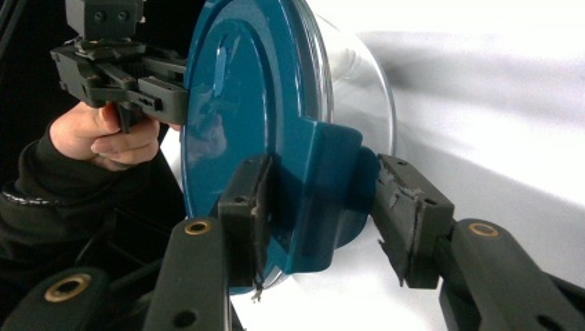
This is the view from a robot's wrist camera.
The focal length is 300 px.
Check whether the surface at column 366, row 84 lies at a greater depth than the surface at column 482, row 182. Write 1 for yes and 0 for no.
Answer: 1
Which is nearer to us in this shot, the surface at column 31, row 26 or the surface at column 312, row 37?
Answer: surface at column 312, row 37
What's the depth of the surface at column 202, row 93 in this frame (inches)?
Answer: 7.3
